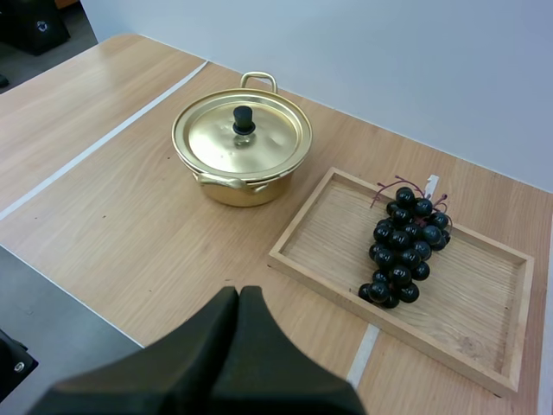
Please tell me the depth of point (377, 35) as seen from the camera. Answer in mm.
446
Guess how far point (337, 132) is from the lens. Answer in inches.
20.8
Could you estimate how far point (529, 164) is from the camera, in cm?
46.1
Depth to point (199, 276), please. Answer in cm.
37.2
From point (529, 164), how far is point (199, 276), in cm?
46.7
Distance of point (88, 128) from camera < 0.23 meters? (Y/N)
N
